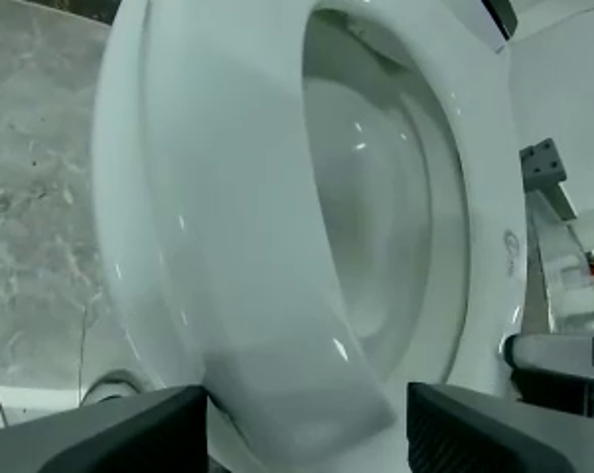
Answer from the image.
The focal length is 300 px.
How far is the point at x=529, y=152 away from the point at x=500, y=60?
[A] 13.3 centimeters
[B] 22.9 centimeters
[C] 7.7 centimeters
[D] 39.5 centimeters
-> [B] 22.9 centimeters
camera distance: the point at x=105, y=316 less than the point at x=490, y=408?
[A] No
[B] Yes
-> [A] No
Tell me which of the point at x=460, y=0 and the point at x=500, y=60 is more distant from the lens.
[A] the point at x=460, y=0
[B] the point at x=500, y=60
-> [B] the point at x=500, y=60
